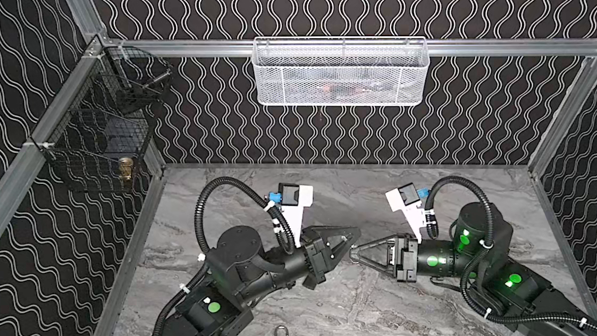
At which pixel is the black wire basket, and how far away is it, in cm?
(94, 142), 94.2 cm
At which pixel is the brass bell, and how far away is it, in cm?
(125, 162), 82.3 cm
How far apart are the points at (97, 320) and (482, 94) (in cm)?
114.3
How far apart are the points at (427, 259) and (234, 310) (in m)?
0.29
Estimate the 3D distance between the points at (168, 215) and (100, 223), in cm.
18.4
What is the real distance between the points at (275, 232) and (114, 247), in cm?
66.0
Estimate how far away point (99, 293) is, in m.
0.97
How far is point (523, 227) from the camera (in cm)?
108.2
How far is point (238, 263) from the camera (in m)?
0.49
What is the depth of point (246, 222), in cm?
109.2
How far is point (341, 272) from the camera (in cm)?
99.8
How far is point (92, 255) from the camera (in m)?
0.92
